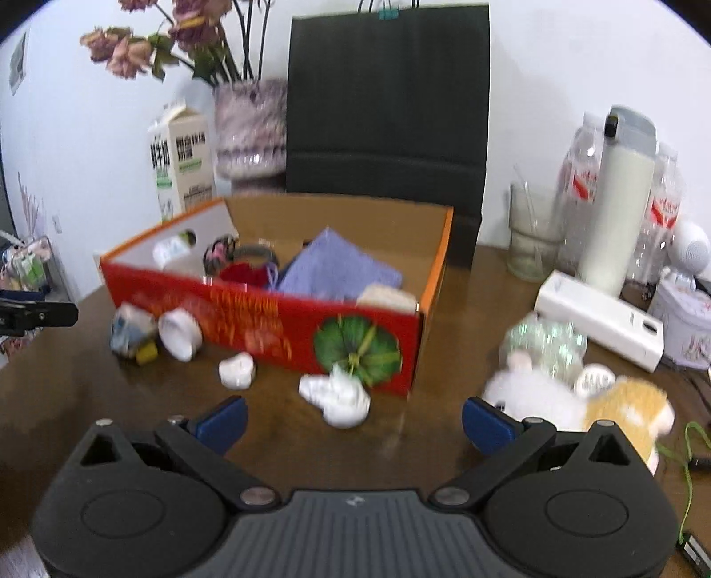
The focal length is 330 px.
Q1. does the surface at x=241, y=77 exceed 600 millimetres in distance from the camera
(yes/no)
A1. No

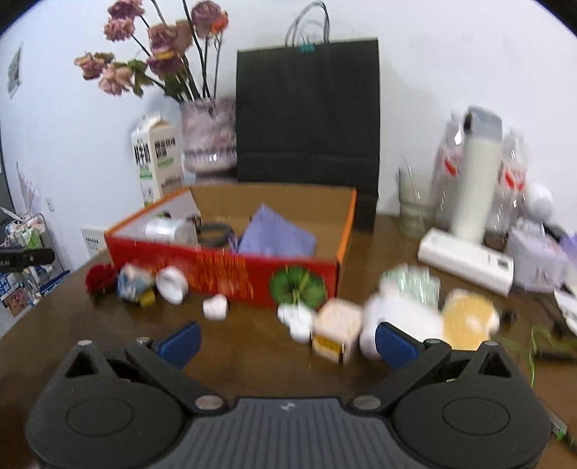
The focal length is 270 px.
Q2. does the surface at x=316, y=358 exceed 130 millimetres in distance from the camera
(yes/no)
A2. Yes

